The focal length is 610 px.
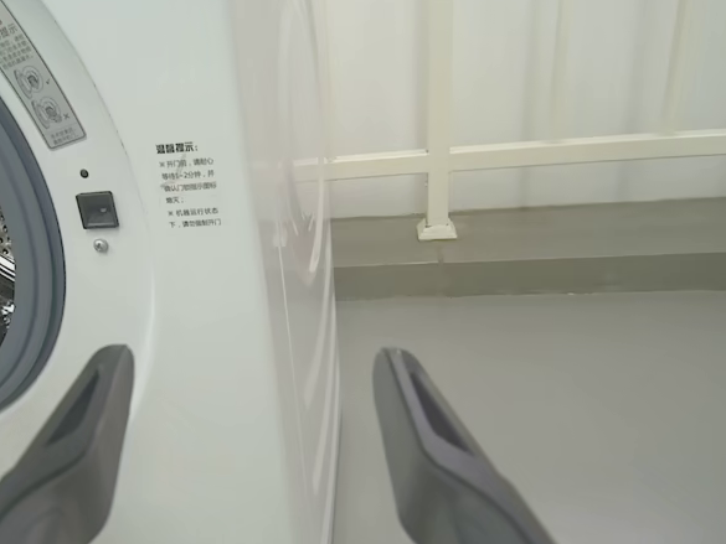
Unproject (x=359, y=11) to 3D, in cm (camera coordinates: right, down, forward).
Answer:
(-1.3, -48.4, 119.5)

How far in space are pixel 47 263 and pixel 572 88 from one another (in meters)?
1.104

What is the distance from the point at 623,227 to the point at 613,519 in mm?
696

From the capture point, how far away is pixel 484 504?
7.8cm

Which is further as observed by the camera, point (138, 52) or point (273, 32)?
point (273, 32)

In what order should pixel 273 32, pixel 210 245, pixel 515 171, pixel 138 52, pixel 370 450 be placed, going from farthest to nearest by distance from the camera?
pixel 515 171, pixel 370 450, pixel 273 32, pixel 210 245, pixel 138 52

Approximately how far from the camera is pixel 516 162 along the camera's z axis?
49.15 inches

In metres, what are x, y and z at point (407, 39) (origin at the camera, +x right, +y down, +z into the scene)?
(0.075, -0.434, 1.212)

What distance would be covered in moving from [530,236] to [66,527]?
125.7 cm

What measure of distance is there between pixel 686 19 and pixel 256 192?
1.060 meters

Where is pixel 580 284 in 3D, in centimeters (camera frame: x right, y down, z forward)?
(37.7, 2.5, 119.2)

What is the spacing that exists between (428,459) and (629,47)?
4.191 feet

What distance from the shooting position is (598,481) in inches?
30.31

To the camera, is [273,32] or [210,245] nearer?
[210,245]

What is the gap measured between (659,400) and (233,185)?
78.4cm

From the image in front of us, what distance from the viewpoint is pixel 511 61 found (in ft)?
4.031

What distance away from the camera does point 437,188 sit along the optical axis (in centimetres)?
126.0

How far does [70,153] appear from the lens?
320mm

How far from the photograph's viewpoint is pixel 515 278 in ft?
3.905

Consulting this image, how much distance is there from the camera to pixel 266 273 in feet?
1.109

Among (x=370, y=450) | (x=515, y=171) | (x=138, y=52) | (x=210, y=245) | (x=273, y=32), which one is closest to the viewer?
(x=138, y=52)

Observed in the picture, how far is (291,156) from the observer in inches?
17.03
